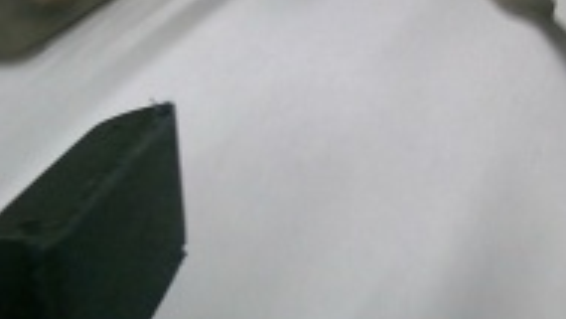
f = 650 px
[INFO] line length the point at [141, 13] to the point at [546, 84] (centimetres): 13.5
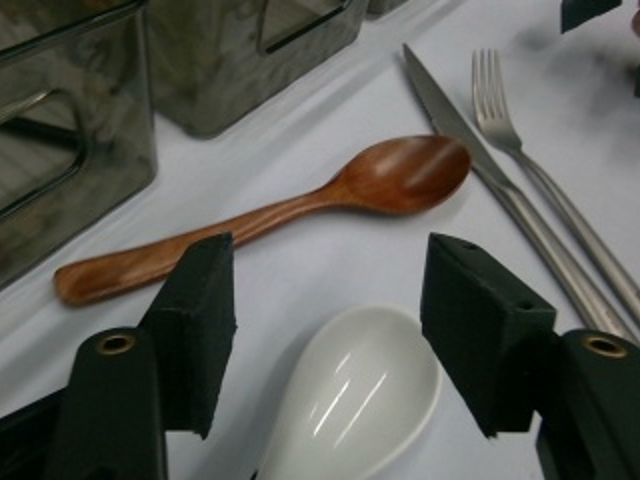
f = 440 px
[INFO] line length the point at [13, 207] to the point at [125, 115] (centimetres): 4.6
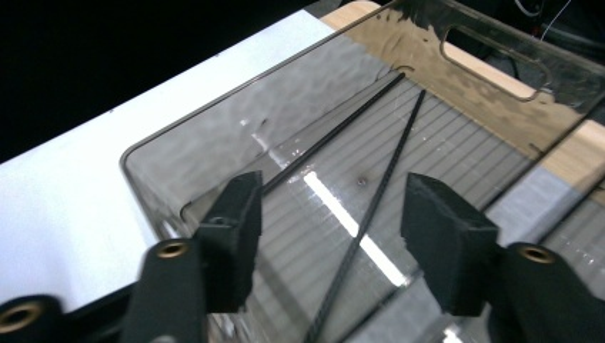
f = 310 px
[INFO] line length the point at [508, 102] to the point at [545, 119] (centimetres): 2.9
